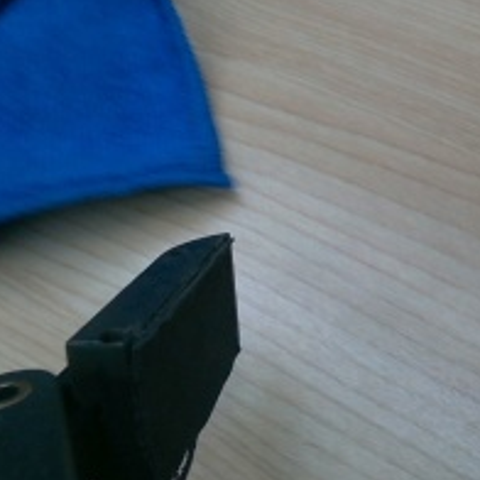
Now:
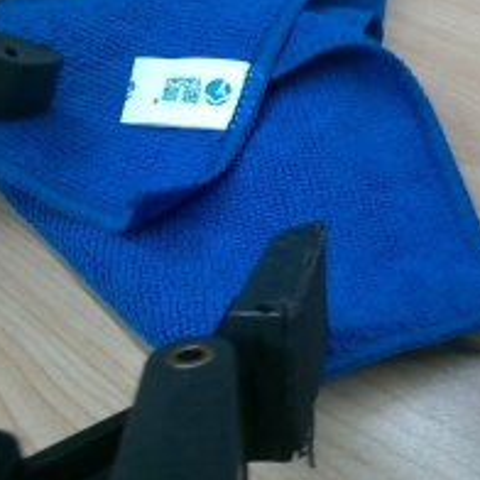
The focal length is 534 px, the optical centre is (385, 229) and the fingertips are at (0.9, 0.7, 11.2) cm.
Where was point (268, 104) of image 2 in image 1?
out of view
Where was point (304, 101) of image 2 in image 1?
out of view
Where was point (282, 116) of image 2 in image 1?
[30, 4]
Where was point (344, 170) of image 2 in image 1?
[87, 59]
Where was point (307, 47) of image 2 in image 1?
out of view
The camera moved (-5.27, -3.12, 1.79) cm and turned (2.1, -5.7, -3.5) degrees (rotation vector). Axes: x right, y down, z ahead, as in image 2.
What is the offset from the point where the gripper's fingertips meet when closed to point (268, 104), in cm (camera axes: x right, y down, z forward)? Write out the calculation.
In image 1: out of view, so can't triangulate
Depth ≈ 15.3 cm
Right of the camera = (x - centre x) · depth / focal length = (268 - 385) · 15.3 / 534 = -3.4 cm
Down from the camera = (y - centre y) · depth / focal length = (104 - 229) · 15.3 / 534 = -3.6 cm
From the fingertips = (right, down, depth) - fingertips = (-3.4, -3.6, 15.3) - (0.9, 0.7, 11.2) = (-4.3, -4.3, 4.1) cm
Between the fingers? no
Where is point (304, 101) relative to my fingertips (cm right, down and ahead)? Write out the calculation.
In image 1: out of view, so can't triangulate
Depth ≈ 15.3 cm
Right of the camera = (x - centre x) · depth / focal length = (304 - 385) · 15.3 / 534 = -2.3 cm
Down from the camera = (y - centre y) · depth / focal length = (101 - 229) · 15.3 / 534 = -3.7 cm
From the fingertips = (right, down, depth) - fingertips = (-2.3, -3.7, 15.3) - (0.9, 0.7, 11.2) = (-3.2, -4.4, 4.1) cm
Between the fingers? no
